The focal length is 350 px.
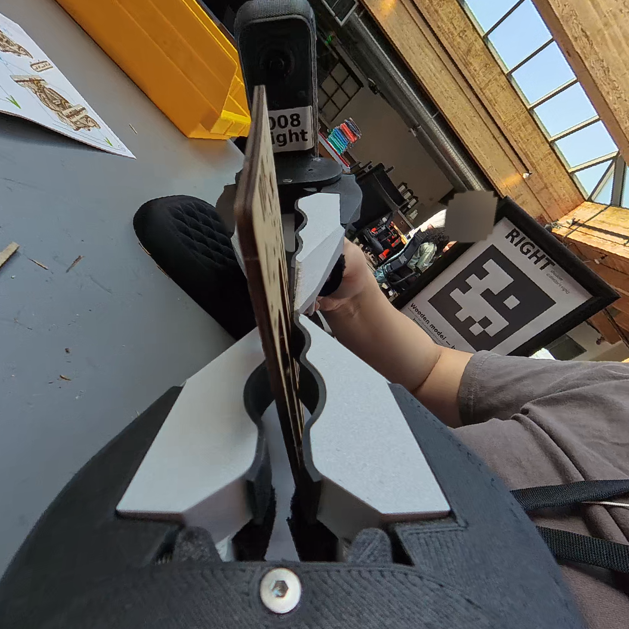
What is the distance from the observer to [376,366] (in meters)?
0.406

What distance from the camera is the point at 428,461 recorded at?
0.239 feet

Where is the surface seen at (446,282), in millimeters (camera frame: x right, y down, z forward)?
(259, -58, 720)

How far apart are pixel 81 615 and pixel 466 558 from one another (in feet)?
0.193

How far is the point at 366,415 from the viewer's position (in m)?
0.084

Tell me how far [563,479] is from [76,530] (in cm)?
30.8

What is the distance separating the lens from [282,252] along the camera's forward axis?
13.0 centimetres

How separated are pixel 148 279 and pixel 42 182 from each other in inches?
2.98

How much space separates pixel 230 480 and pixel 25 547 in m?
0.036

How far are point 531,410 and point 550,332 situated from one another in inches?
15.56

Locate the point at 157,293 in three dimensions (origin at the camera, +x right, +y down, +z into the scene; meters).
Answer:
(-0.098, -0.012, 0.209)

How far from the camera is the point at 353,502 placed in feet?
0.208

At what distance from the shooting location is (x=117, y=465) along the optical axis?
6.7 cm

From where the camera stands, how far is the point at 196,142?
479 mm

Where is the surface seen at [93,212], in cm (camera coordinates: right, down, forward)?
(-13.7, -6.1, 21.2)

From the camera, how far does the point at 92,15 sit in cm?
40.8

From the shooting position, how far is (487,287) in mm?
689

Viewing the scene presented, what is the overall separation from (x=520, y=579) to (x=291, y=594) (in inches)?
1.43
